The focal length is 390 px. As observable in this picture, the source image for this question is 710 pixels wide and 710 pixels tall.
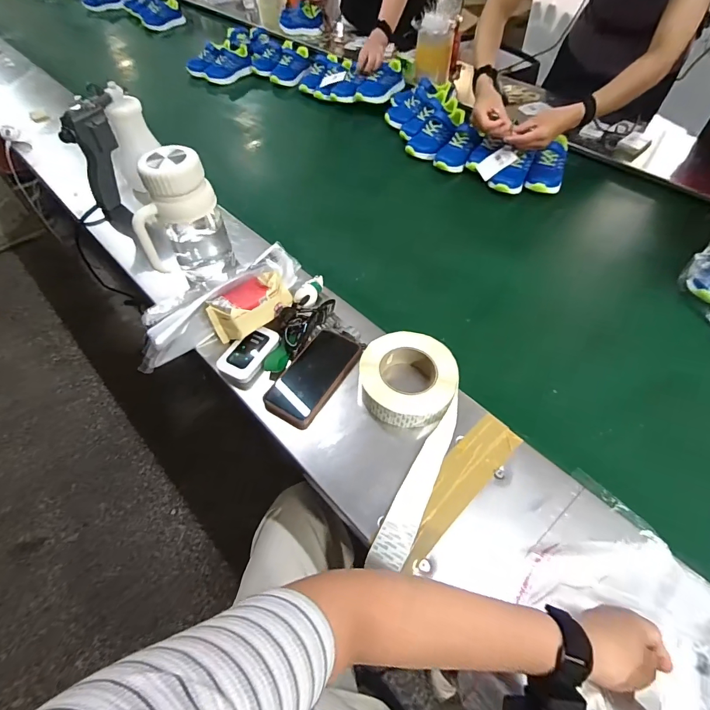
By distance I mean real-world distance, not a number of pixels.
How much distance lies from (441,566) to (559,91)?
147.9 cm

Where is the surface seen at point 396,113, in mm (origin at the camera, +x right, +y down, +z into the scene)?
(113, -664, 1083)

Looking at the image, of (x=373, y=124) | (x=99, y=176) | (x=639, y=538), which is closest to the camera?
(x=639, y=538)

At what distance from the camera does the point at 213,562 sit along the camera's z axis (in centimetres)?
108.6

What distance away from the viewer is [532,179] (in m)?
0.895

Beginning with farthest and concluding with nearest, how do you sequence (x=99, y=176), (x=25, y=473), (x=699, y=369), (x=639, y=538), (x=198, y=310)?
(x=25, y=473)
(x=99, y=176)
(x=699, y=369)
(x=198, y=310)
(x=639, y=538)

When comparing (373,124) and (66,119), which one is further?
(373,124)

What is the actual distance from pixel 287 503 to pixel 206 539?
0.586m

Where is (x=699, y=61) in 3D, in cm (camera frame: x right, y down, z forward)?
(90.3, -77.0, 103.3)

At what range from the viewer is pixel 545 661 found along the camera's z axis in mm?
327

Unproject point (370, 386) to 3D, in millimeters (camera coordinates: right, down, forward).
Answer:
(21, 43, 545)

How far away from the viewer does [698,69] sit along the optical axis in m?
1.034

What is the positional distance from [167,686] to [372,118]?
1.259 meters

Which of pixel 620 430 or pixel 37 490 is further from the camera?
pixel 37 490

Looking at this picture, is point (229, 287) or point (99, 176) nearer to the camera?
point (229, 287)

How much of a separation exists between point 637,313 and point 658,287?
3.67 inches

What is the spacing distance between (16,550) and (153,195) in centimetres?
111.6

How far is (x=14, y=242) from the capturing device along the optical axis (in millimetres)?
1866

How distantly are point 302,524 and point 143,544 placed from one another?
733 millimetres

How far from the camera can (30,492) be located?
117.3cm

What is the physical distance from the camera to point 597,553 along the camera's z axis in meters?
0.449

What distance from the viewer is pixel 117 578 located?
3.503 ft

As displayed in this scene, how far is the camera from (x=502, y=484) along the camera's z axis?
0.501m
